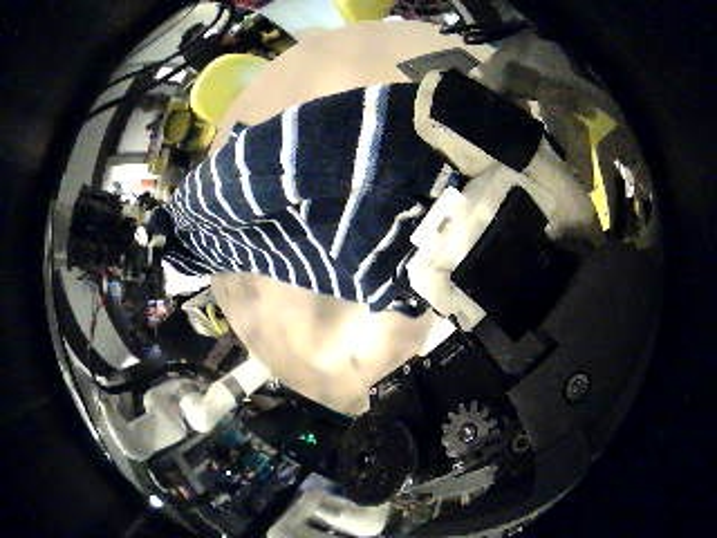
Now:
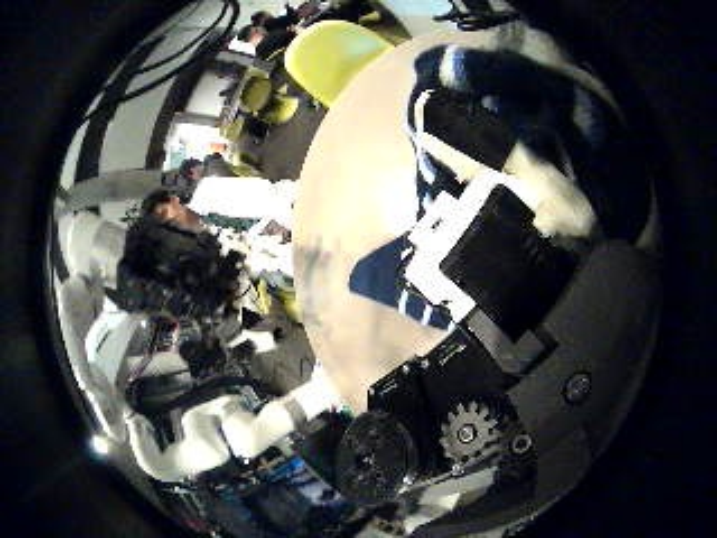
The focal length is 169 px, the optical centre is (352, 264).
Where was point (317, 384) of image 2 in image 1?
[251, 363]
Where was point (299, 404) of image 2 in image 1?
[237, 382]
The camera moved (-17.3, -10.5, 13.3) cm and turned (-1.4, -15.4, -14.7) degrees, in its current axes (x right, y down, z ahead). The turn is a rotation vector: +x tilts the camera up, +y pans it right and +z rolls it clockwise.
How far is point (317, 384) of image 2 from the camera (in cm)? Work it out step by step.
Match in image 1: (251, 363)
Lens distortion: too large to triangulate
Depth by eye ≈ 40.6 cm
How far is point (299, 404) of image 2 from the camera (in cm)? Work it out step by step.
Match in image 1: (237, 382)
Lens distortion: too large to triangulate
Depth by eye ≈ 33.5 cm
